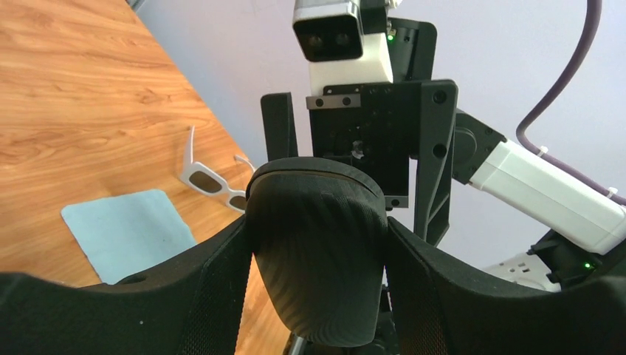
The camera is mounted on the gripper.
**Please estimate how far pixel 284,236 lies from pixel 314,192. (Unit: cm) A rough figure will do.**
roughly 2 cm

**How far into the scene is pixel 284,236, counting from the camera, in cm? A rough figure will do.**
roughly 11 cm

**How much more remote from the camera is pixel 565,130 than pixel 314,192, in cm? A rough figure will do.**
roughly 49 cm

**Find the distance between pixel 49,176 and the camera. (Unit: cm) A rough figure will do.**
roughly 31 cm

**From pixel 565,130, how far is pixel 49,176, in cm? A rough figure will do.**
roughly 80 cm

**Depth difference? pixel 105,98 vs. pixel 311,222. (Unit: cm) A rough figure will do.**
roughly 33 cm

